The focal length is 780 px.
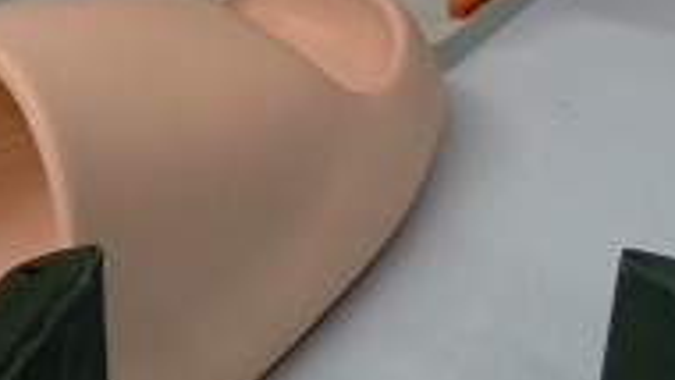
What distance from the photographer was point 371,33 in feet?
0.742

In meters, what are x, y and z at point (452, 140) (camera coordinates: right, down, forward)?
(0.034, -0.015, 0.238)

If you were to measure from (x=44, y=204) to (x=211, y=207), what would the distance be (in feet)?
0.258

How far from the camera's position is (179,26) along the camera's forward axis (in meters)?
0.180

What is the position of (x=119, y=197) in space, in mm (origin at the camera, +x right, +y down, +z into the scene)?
(-42, 1, 145)

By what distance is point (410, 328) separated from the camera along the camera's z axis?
186mm

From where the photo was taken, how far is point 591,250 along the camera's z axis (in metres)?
0.195

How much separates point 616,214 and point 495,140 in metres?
0.045

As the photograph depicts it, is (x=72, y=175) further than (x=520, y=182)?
No

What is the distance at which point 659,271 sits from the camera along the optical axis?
0.311 feet

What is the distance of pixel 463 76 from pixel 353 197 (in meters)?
0.094

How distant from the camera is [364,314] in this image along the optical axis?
0.628 ft

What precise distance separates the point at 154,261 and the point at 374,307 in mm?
65

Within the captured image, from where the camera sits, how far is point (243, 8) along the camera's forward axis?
0.828ft

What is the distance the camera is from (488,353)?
177 mm

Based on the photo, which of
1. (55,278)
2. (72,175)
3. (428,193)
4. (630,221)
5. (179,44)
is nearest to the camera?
(55,278)

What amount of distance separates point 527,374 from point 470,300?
0.025m

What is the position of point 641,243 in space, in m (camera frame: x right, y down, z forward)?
(0.074, 0.013, 0.194)

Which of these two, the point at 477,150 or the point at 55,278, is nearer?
the point at 55,278

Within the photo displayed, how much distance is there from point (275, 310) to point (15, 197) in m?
0.089

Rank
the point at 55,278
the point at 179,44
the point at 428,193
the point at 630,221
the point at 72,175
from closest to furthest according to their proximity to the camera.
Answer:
1. the point at 55,278
2. the point at 72,175
3. the point at 179,44
4. the point at 630,221
5. the point at 428,193

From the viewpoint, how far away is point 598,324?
0.178 metres

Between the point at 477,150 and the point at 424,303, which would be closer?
the point at 424,303
